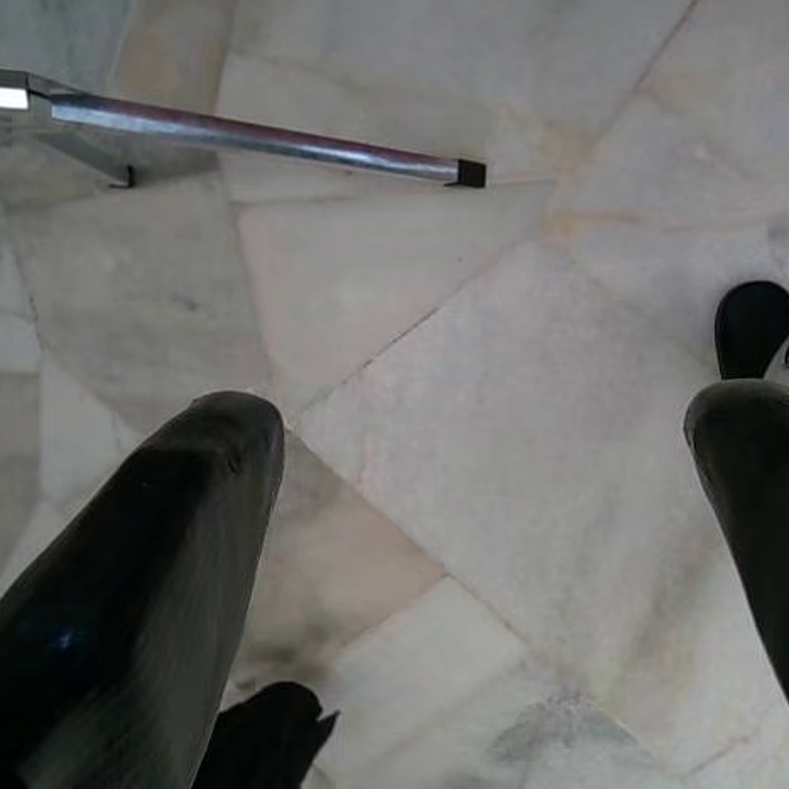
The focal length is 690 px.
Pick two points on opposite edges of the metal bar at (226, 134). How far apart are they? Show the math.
Actual size ≈ 35.0 cm
Opposite edges: (51, 104), (484, 179)
Size in the image = sqrt((484 - 51)^2 + (179 - 104)^2) = 439 px
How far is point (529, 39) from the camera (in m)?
0.609
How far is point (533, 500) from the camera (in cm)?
66.3
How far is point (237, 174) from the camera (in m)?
0.700
